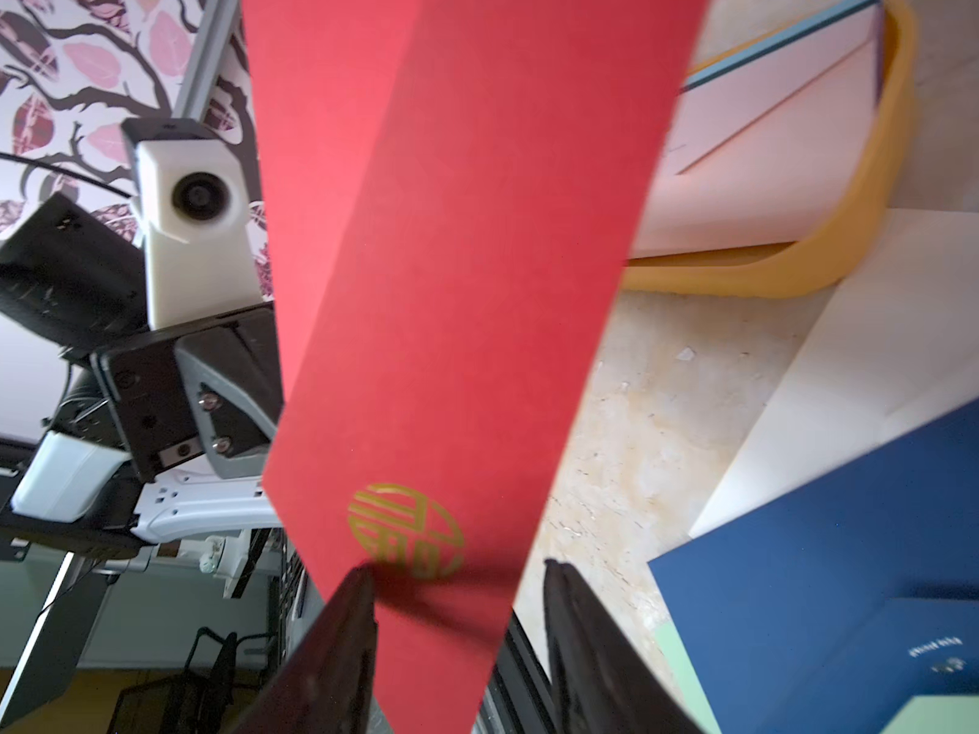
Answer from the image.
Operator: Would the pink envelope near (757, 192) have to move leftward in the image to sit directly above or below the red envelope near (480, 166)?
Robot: yes
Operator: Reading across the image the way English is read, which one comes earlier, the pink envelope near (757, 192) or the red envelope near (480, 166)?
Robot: the red envelope
